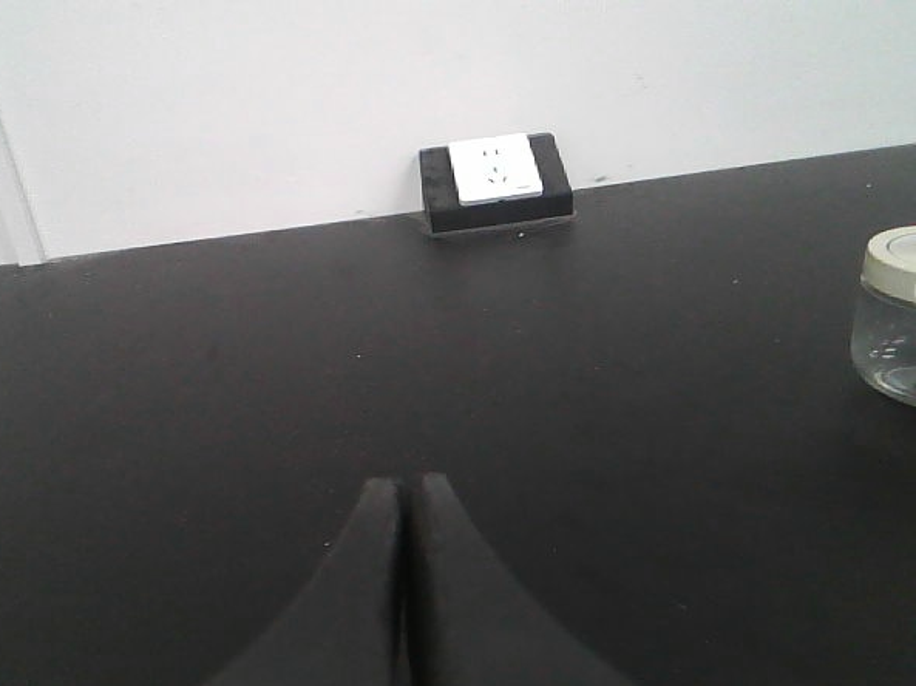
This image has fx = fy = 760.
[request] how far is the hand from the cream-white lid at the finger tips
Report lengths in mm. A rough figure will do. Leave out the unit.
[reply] 374
